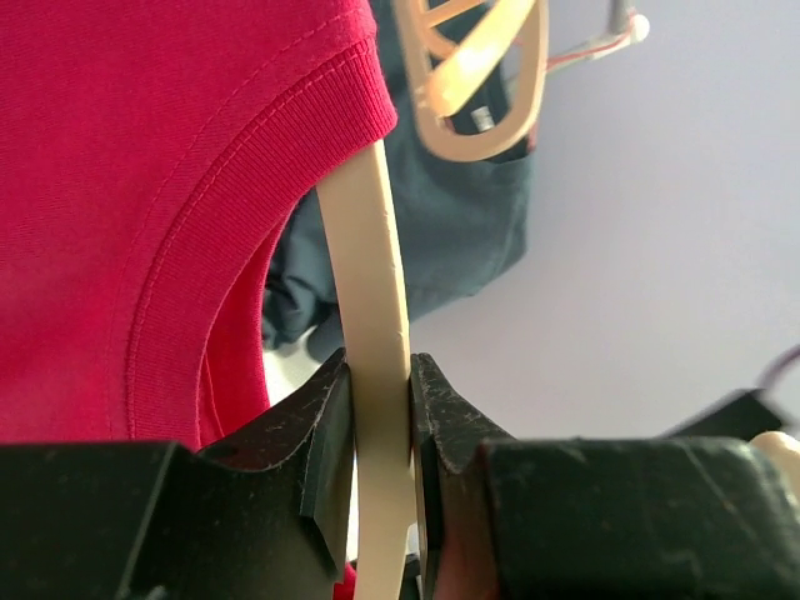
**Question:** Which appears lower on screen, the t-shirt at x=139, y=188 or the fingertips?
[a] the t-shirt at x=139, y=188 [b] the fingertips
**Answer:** b

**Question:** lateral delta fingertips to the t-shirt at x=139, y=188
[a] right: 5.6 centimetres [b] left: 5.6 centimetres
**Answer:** b

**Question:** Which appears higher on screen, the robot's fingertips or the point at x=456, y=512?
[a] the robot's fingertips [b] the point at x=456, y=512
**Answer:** a

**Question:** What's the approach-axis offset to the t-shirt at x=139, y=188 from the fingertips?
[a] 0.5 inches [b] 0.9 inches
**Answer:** a

